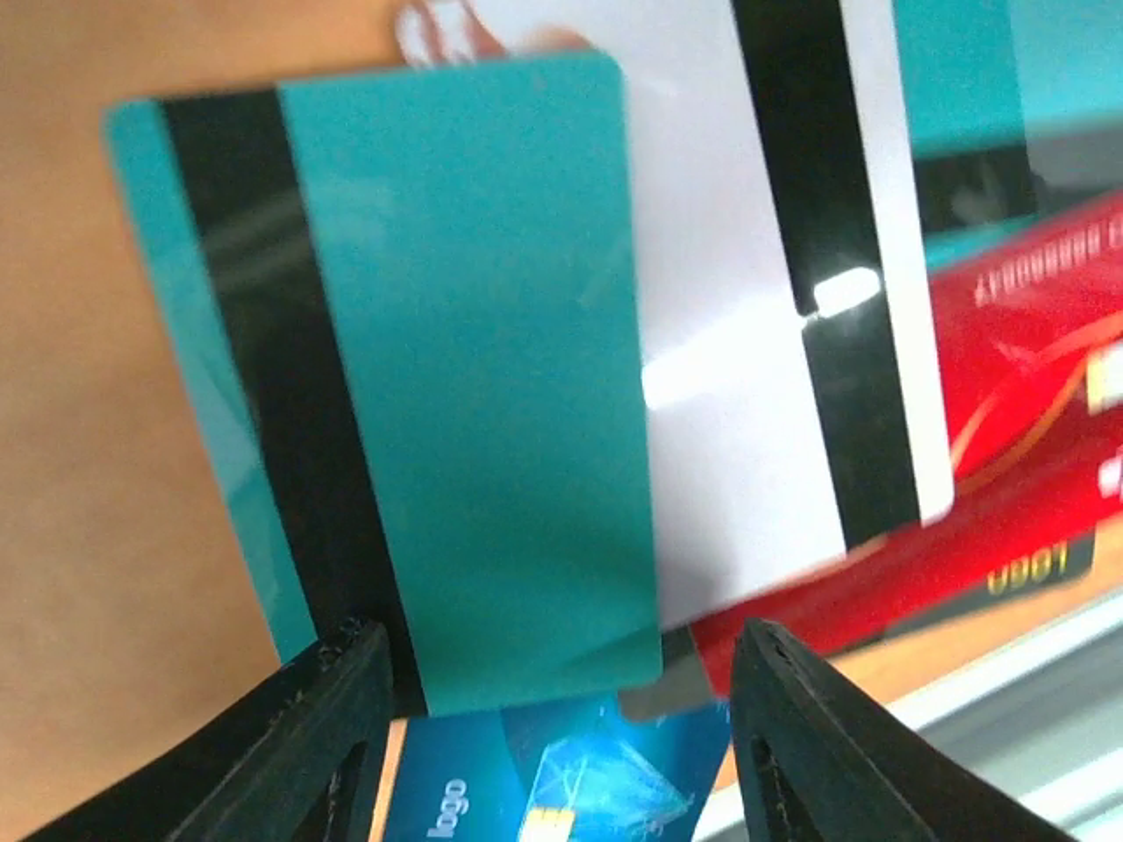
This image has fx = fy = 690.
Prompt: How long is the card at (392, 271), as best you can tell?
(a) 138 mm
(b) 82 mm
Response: b

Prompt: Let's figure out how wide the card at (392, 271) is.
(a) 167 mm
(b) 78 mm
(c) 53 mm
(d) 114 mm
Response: c

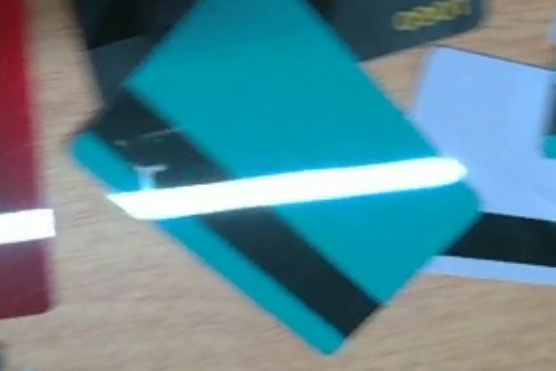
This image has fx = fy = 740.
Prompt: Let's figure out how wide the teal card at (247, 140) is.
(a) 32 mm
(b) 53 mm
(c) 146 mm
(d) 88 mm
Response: b

